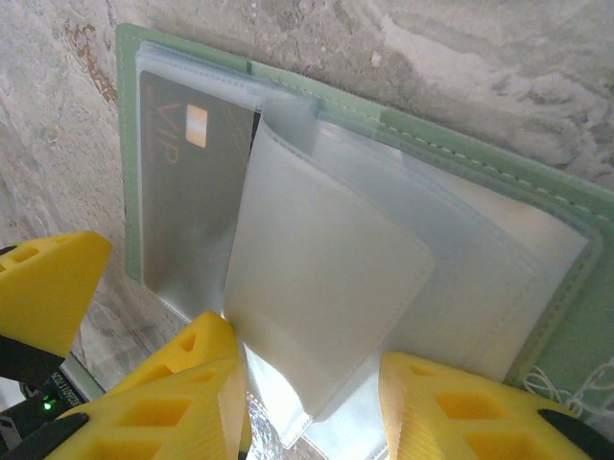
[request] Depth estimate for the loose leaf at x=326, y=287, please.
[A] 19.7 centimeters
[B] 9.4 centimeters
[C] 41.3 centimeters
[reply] [B]
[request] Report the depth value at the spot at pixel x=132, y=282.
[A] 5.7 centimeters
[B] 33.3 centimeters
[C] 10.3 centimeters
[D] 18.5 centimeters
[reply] [D]
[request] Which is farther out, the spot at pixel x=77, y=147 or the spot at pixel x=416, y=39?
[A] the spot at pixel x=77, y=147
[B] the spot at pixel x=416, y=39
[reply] [A]
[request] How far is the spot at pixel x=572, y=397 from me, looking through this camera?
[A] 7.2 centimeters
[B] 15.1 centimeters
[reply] [A]
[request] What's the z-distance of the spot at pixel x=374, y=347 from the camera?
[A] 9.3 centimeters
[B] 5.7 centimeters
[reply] [A]
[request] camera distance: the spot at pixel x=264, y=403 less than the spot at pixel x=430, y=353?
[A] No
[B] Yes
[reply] [A]
